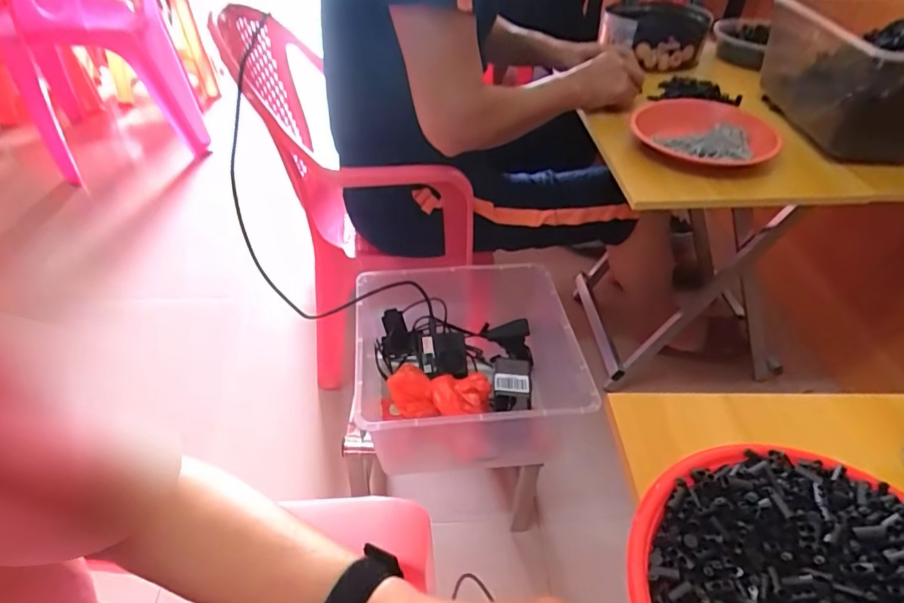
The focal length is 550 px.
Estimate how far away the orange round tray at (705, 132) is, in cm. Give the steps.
Endpoints: (629, 121), (782, 143)
Actual span ≈ 22.0 cm
Span in the image = √((782 - 629)² + (143 - 121)²) = 155 px
Depth = focal length · actual span / span in the image = 550 · 22.0 / 155 = 78.1 cm
